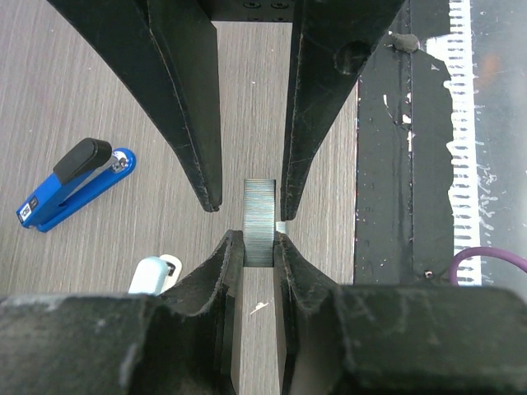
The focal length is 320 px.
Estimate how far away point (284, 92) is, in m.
0.399
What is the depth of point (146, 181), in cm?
40.2
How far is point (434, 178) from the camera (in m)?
0.354
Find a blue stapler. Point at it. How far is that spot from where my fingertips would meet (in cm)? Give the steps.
Where the fingertips would meet: at (256, 239), depth ≈ 14.9 cm
Blue stapler: at (90, 169), depth ≈ 36.2 cm
Forward = object depth − fingertip depth = 36.2 − 14.9 = 21.3 cm
Right of the fingertips ≈ -19.2 cm
Down from the fingertips ≈ -5.2 cm
Distance = √(forward² + right² + down²) = √(21.3² + (-19.2)² + (-5.2)²) = 29.1 cm
